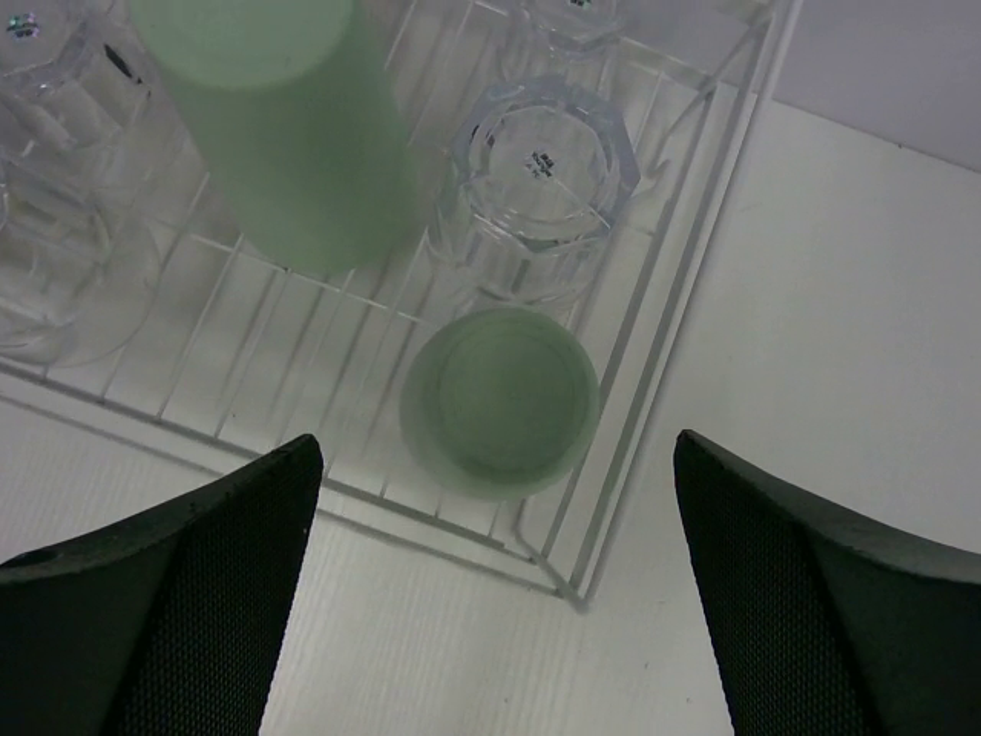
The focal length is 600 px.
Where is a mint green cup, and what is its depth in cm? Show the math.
Pixel: (498, 417)
Endpoints: (400, 404), (598, 404)
Size in pixels = 598 − 400 = 198 px
Actual size ≈ 6.0 cm
Distance from the camera = focal length × actual size / size in pixels = 600 × 6.0 / 198 = 18.2 cm
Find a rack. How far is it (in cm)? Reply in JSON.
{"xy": [253, 353], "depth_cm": 31.8}
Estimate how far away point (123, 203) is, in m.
0.280
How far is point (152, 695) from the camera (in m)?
0.082
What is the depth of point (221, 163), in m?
0.200
